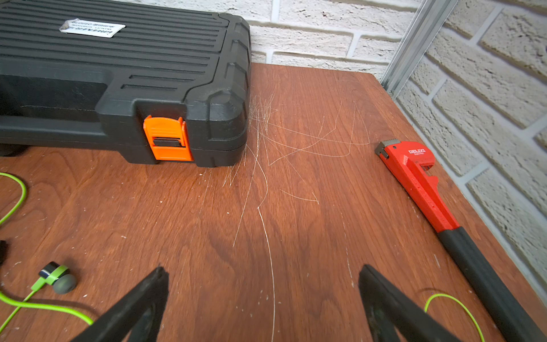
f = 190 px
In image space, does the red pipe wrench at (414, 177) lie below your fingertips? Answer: No
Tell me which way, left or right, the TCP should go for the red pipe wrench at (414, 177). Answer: Right
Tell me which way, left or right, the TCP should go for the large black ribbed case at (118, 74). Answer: Left
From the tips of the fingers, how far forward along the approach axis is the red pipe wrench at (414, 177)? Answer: 14.0 centimetres
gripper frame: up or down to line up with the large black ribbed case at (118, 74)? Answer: Up
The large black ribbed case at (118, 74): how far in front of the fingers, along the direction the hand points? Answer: 12.8 centimetres
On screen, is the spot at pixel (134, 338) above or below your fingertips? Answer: Below
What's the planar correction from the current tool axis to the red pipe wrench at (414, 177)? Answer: Right 17.9 centimetres and down 2.4 centimetres
